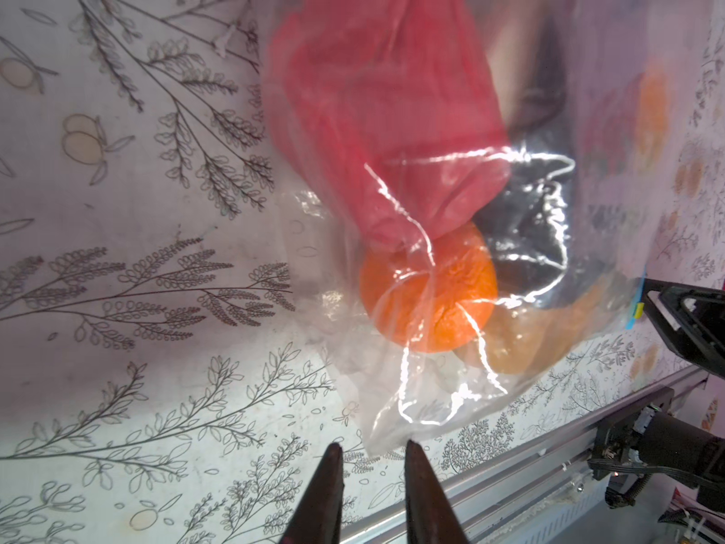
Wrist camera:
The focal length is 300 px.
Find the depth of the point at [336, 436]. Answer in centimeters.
16.3 centimeters

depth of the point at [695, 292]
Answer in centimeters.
23.4 centimeters

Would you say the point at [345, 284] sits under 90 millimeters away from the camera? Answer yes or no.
no

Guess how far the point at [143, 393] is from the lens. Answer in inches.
4.7 inches

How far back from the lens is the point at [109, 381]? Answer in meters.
0.113 meters

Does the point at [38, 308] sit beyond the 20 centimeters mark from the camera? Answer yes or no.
no

